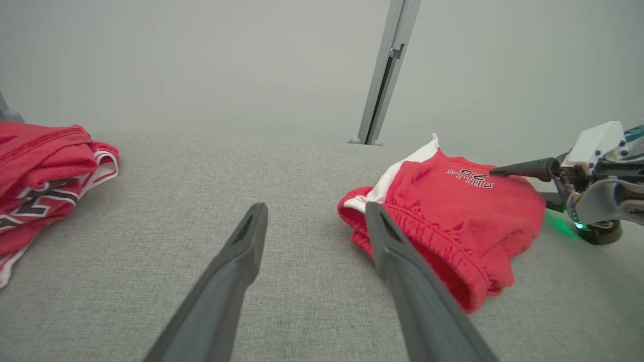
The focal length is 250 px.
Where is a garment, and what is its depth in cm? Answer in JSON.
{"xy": [475, 234], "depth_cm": 18.3}
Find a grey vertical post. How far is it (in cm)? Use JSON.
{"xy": [376, 107], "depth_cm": 72.2}
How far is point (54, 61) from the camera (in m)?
0.54
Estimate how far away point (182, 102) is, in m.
0.64
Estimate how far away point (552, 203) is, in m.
0.28
